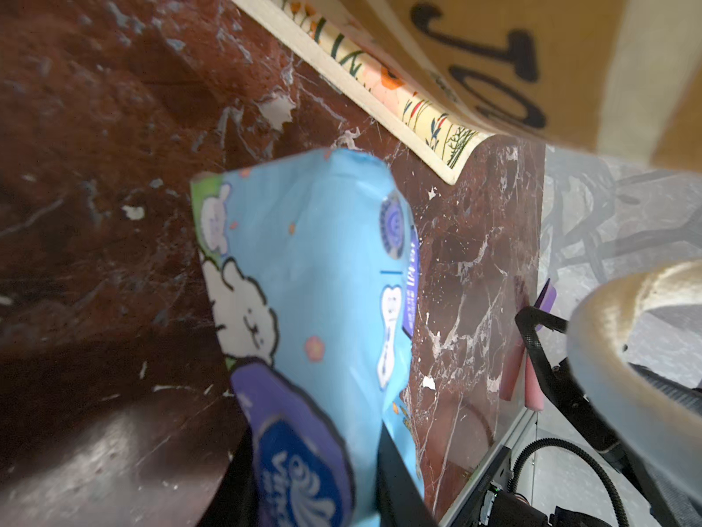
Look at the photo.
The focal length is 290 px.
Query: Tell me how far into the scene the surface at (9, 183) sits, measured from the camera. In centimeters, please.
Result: 7.5 centimeters.
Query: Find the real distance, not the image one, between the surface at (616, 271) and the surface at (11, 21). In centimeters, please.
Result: 72.4 centimeters.
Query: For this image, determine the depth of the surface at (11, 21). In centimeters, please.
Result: 7.3 centimeters.
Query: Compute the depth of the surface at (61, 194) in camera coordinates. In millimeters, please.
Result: 83 millimeters.
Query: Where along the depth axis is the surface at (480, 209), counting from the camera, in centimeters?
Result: 34.1 centimeters.
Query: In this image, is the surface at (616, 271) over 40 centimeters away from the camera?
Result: Yes.
